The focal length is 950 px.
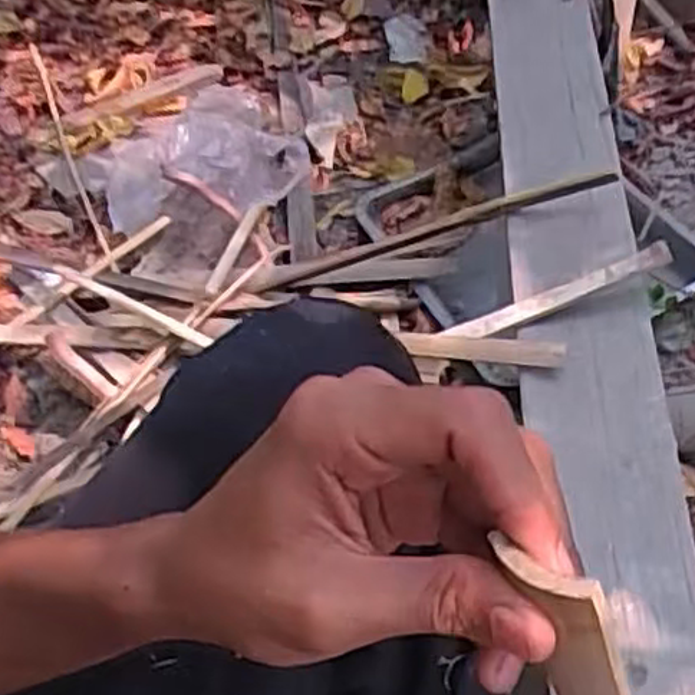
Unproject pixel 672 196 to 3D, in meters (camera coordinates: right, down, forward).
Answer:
(0.425, -0.195, 1.240)

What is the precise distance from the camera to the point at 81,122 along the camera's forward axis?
1561mm

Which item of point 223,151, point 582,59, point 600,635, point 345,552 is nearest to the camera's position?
point 600,635

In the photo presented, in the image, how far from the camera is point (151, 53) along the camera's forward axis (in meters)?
1.74

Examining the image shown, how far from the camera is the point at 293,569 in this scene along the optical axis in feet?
0.76

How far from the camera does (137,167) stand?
1381 mm

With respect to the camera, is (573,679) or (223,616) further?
(223,616)

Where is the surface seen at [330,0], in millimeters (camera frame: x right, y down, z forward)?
(-26, -640, 1861)

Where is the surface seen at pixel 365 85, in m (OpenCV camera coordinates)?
(0.033, -0.415, 1.580)

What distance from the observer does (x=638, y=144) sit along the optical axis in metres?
1.30

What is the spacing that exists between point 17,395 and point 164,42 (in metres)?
0.89

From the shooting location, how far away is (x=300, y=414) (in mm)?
235

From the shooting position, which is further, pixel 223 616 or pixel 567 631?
pixel 223 616

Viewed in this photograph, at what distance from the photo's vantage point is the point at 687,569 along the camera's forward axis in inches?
24.72

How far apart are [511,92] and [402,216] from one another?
0.864ft

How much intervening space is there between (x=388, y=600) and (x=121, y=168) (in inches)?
49.74

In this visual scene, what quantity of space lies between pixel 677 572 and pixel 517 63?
0.69m

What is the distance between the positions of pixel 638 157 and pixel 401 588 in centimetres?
117.5

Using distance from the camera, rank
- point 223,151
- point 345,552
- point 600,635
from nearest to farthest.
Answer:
point 600,635, point 345,552, point 223,151

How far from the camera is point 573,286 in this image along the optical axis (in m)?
0.80

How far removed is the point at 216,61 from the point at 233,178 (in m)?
0.47

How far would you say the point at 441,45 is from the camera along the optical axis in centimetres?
166.0
